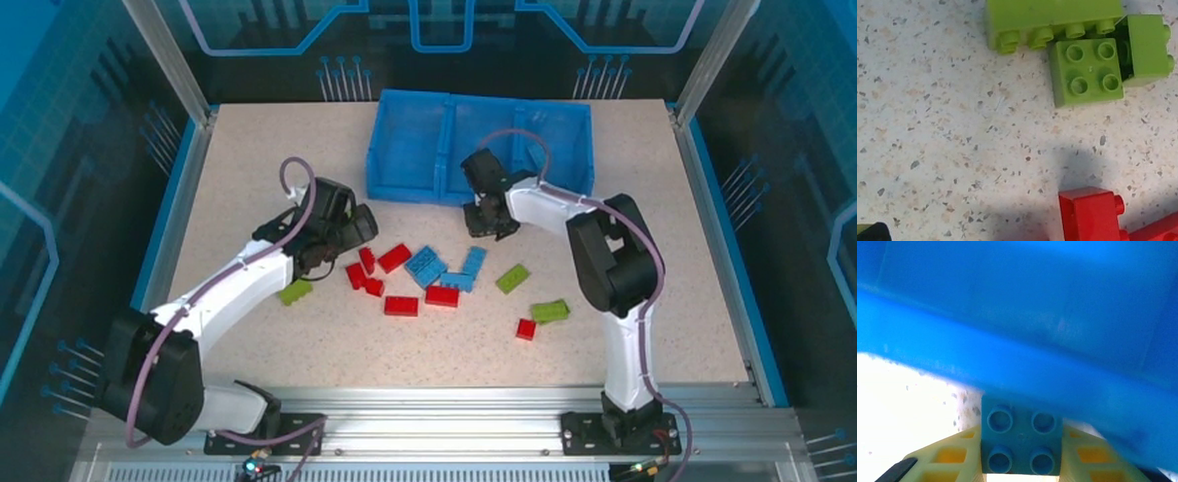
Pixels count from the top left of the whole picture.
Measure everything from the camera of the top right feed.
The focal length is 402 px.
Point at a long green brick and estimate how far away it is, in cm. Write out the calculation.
Pixel: (1052, 14)
Edge pixels: (987, 24), (1121, 5)
Apparent size = √((1121 − 987)² + (24 − 5)²) = 135 px
Actual size ≈ 6.5 cm
Distance = focal length × actual size ÷ apparent size = 402 × 6.5 ÷ 135 = 19.4 cm
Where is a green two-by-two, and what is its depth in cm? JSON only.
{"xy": [1087, 71], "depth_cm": 19.9}
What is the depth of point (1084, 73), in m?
0.199
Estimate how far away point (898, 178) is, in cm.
18.7
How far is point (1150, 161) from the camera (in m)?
0.223
